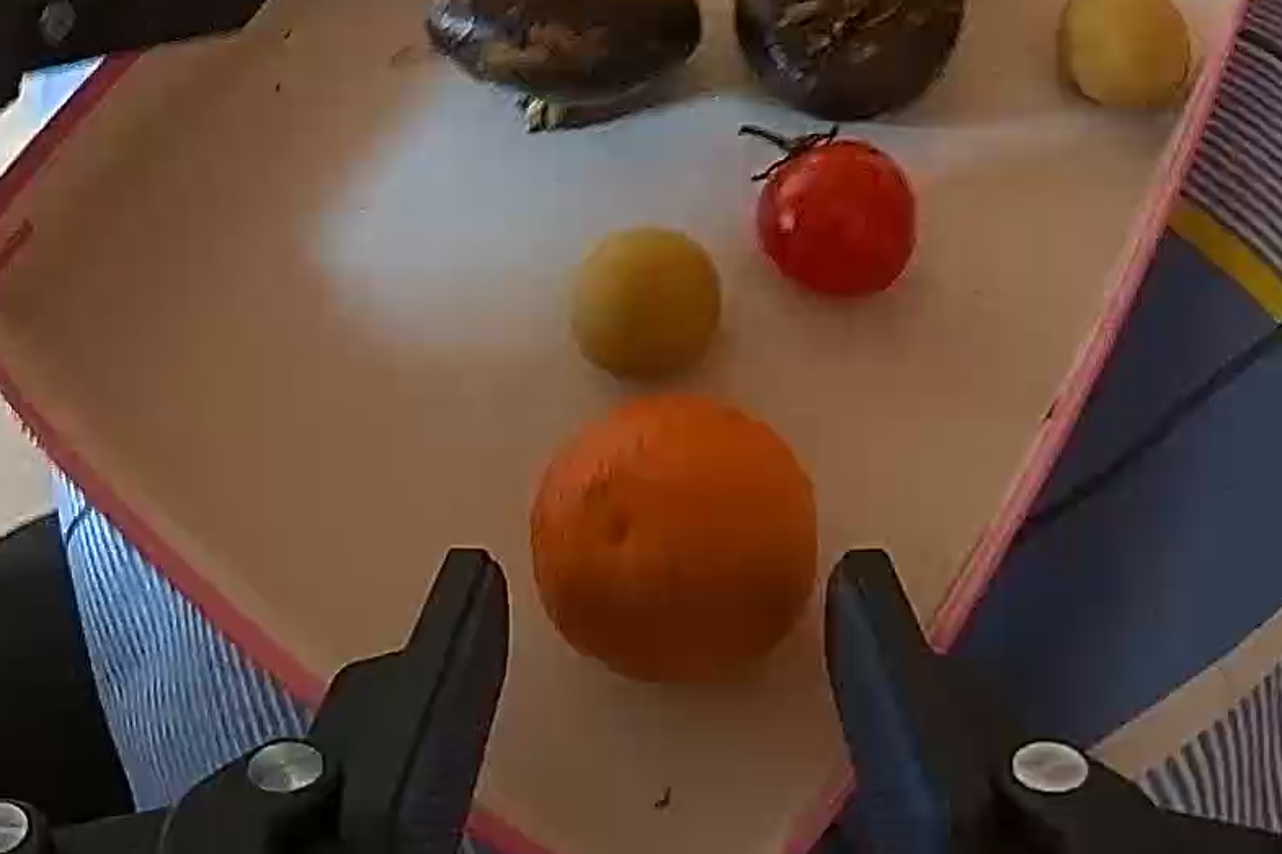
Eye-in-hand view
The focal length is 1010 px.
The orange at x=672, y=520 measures 3.5 centimeters across.
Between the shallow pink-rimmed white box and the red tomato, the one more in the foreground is the red tomato.
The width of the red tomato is 2.5 centimeters.
